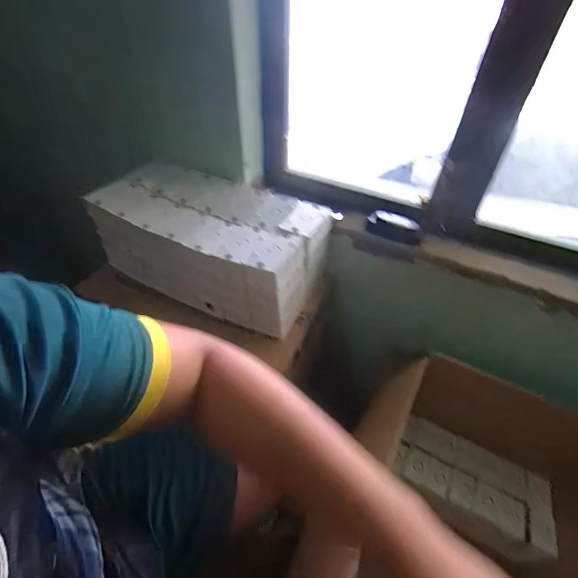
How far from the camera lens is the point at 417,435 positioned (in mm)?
678

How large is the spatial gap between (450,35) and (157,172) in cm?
80.7

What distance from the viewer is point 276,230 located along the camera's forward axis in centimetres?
61.1

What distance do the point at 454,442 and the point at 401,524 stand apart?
493 mm

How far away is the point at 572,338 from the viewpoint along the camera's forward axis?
569mm

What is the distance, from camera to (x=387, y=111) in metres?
1.09

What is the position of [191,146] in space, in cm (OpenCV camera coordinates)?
(-16.2, -23.7, 55.5)

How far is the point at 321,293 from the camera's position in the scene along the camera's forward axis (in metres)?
0.72

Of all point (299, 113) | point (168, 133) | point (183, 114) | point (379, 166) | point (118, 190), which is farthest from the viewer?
point (379, 166)

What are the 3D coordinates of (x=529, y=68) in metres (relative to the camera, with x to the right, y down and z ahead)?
(0.351, -0.322, 0.487)

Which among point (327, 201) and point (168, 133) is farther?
point (327, 201)

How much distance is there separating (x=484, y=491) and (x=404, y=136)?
3.479 ft

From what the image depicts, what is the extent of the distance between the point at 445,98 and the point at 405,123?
14.8 cm

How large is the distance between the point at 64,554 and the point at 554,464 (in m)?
0.74

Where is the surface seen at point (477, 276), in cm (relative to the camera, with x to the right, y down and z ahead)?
(34.1, -2.3, 60.5)

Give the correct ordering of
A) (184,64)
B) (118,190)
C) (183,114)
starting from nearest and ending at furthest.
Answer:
(184,64), (183,114), (118,190)

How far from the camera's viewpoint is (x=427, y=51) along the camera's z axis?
2.900ft

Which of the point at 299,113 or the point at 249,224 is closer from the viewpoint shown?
the point at 249,224

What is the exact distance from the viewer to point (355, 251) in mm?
674

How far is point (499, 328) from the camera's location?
0.62 meters

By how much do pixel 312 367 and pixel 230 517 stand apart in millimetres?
369

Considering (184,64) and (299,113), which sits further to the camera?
(299,113)

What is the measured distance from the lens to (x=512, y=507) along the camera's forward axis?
0.58m
